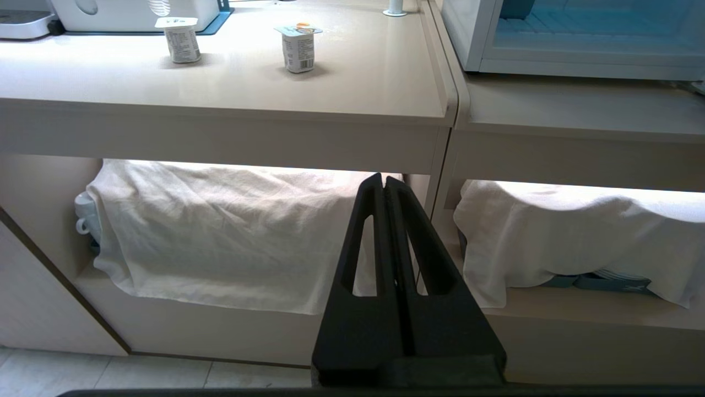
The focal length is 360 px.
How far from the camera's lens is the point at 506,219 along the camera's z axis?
77.5 cm

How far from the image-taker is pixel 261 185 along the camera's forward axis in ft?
2.762

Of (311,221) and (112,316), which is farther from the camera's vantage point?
(112,316)

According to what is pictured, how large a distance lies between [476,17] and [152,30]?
0.623 meters

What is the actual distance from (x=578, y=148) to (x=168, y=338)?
1116mm

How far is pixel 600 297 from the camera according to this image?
0.849m

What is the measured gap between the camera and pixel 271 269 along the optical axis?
2.775ft

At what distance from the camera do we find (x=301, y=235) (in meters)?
0.807

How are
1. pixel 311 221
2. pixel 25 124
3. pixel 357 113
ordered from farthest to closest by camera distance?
pixel 311 221, pixel 25 124, pixel 357 113

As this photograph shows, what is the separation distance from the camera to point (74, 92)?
52.6 centimetres

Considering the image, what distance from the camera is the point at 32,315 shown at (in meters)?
0.965

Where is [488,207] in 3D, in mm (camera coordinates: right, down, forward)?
(304, 11, 805)

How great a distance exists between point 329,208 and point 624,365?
35.06 inches

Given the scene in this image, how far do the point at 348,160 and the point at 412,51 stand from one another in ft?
0.897

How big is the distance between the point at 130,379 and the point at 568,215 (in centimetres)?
128.8

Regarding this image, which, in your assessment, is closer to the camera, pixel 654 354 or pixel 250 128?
pixel 250 128

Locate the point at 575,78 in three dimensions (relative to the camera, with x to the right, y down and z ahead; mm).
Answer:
(359, -201, 577)

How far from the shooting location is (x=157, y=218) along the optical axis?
2.761ft

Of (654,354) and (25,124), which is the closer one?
(25,124)

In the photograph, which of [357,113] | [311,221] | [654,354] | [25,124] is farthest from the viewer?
[654,354]

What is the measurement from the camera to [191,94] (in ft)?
1.722

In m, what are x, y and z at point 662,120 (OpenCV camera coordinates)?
(0.427, -0.114, 0.492)

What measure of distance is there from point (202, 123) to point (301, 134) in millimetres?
143
